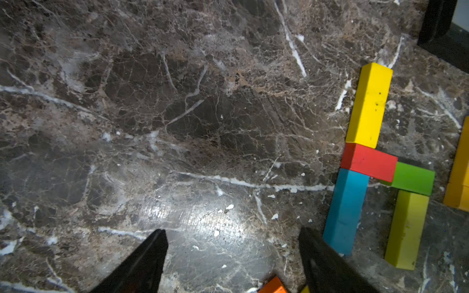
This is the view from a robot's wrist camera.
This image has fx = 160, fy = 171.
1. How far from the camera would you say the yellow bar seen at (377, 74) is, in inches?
7.5 inches.
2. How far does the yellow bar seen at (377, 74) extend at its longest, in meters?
0.089 meters.
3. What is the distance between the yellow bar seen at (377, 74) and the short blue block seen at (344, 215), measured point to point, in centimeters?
15.6 centimeters.
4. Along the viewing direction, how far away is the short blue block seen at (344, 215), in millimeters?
186 millimeters.
